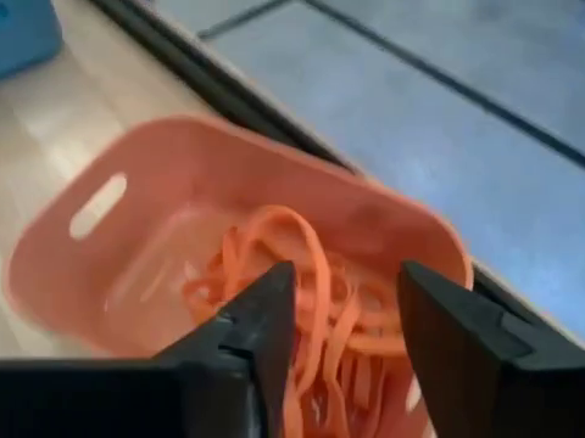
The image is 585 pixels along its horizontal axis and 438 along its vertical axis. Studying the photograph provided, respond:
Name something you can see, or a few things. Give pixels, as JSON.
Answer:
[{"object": "orange band", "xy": [321, 275]}]

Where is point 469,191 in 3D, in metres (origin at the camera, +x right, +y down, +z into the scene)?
(0.573, -0.088, 1.262)

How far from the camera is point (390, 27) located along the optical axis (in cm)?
170.7

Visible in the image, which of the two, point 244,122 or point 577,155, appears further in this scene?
point 577,155

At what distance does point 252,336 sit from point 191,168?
0.15 meters

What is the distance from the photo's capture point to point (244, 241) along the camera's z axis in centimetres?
19.1

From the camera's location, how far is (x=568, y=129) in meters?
1.41

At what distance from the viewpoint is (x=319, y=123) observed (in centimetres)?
139.4

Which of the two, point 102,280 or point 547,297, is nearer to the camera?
point 102,280

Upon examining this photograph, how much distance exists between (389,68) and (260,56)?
1.689ft

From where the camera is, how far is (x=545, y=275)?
1.12 metres

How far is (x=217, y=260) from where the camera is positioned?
0.664ft

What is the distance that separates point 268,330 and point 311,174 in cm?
11.0

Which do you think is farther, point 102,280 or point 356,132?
point 356,132

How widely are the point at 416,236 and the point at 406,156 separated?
1232mm

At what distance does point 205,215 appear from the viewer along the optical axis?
0.21 m

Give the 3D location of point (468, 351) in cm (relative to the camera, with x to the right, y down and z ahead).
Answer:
(3.0, 2.3, 6.6)

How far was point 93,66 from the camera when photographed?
0.970 feet
